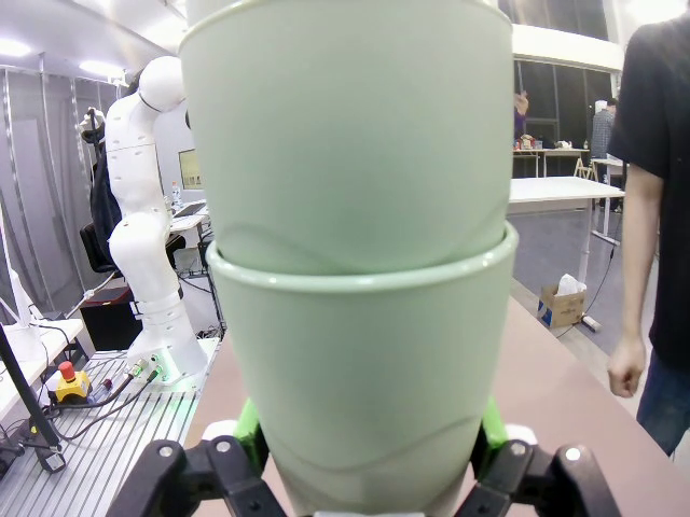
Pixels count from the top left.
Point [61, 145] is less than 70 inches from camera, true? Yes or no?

No.

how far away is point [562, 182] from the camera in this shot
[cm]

The camera is 202 centimeters from point [562, 182].

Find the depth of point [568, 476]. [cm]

The camera is 8 centimeters from point [568, 476].

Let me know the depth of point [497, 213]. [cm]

The camera is 7 centimeters from point [497, 213].

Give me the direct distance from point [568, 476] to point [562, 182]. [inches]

Looks like 94 inches.

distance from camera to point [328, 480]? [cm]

It's roughly 9 centimeters from the lens.

